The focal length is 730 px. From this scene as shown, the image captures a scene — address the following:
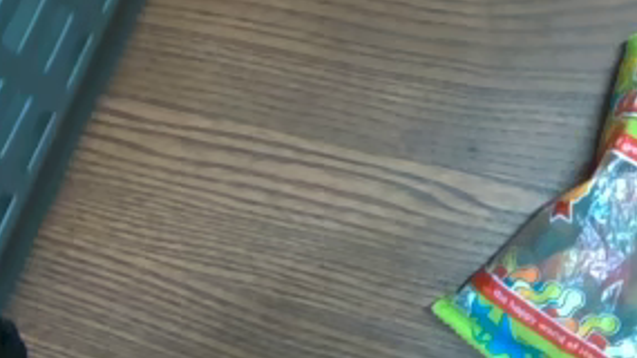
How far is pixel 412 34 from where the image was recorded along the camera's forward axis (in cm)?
33.8

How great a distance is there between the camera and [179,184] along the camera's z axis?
346 millimetres

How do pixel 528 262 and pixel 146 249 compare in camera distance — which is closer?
pixel 528 262

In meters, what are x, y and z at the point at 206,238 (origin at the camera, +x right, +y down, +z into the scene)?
(-0.049, 0.026, 0.338)

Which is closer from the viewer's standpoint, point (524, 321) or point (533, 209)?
point (524, 321)

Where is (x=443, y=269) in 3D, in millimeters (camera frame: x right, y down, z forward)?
(55, 38, 313)

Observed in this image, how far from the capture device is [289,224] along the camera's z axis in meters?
0.331

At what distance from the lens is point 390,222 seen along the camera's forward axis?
1.057ft

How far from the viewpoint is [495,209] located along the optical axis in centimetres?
31.4

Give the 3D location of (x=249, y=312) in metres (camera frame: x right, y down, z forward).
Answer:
(-0.029, 0.057, 0.327)

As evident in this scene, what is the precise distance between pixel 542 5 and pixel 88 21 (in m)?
0.202

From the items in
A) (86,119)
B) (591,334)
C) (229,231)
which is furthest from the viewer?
(86,119)

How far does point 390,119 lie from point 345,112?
0.021 meters

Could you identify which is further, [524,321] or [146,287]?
[146,287]

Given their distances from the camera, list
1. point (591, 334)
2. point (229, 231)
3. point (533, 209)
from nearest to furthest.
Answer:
point (591, 334) < point (533, 209) < point (229, 231)

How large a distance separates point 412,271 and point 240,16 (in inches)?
5.89

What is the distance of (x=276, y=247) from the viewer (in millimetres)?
330

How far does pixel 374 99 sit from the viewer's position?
0.335m

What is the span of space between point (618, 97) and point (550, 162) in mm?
41

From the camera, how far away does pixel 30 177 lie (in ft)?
1.012

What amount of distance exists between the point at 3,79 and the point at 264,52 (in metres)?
0.123

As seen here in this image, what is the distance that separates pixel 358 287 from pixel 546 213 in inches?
3.41

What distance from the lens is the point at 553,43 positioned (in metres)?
0.323
